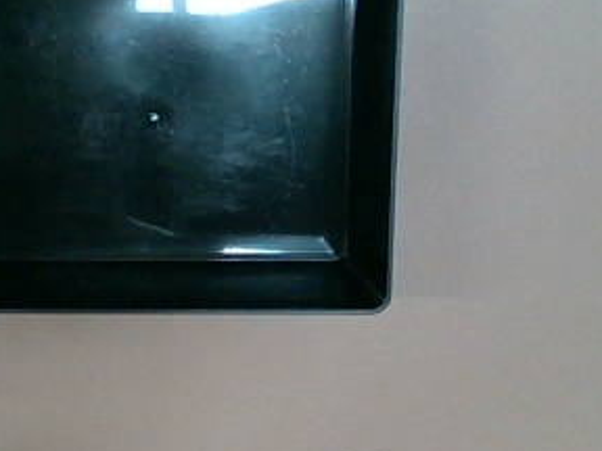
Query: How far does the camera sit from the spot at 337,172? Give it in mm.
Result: It's roughly 628 mm from the lens.
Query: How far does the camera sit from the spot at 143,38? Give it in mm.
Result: It's roughly 588 mm from the lens.
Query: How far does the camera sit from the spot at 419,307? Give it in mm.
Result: It's roughly 657 mm from the lens.
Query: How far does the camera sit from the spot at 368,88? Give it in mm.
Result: It's roughly 584 mm from the lens.
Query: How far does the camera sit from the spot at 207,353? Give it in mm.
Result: It's roughly 641 mm from the lens.
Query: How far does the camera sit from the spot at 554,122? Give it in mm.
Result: It's roughly 642 mm from the lens.
